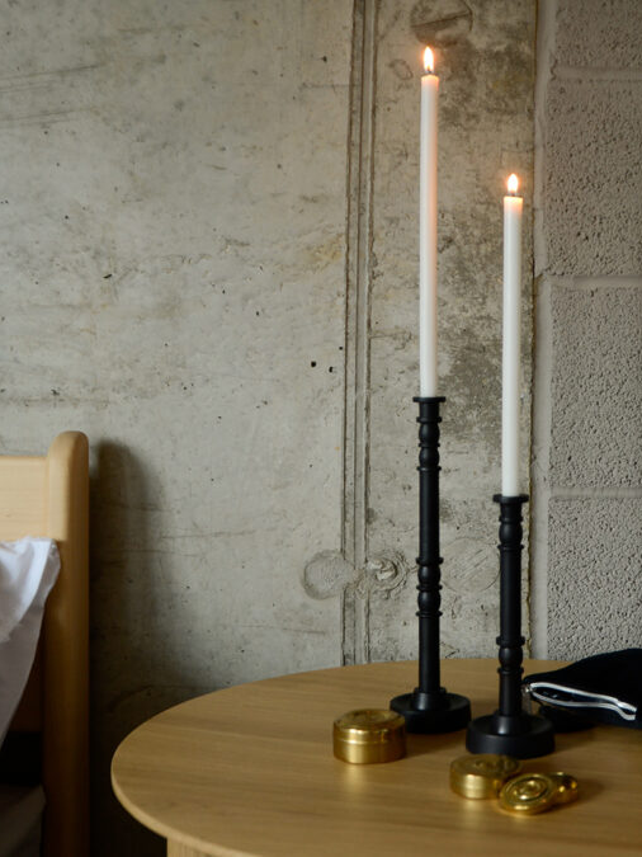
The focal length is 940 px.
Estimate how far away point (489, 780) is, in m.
0.800
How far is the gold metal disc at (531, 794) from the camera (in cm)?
76.9
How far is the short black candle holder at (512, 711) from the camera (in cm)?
88.7
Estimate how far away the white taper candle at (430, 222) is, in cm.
89.1
